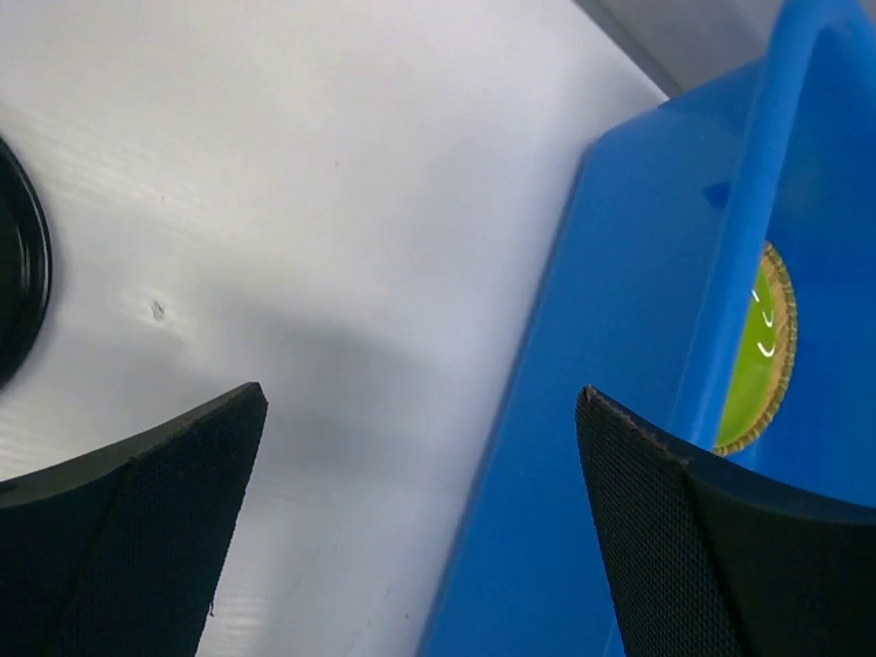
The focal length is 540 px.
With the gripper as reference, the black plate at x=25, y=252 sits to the left.
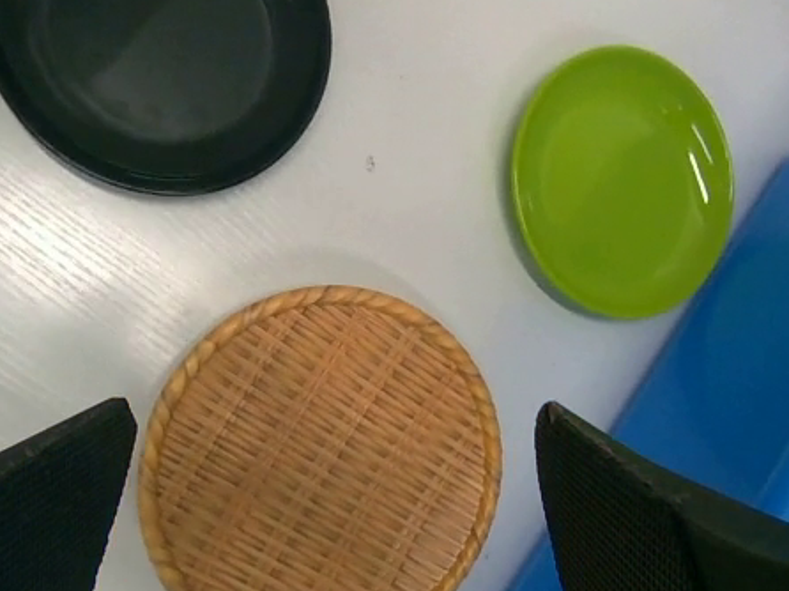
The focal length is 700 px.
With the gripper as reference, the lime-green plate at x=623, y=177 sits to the right.
